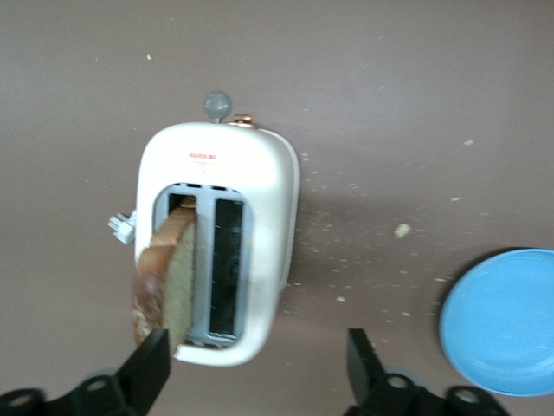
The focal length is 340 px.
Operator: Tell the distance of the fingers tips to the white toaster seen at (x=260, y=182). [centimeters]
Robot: The white toaster seen at (x=260, y=182) is 14.0 centimeters away.
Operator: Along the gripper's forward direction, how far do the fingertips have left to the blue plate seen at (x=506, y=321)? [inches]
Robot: 10.3 inches from the fingertips.
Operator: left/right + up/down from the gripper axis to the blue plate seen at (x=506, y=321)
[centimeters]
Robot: The sideways and vertical offset from the gripper's axis to the blue plate seen at (x=506, y=321) is 30.6 centimeters right and 10.3 centimeters down.
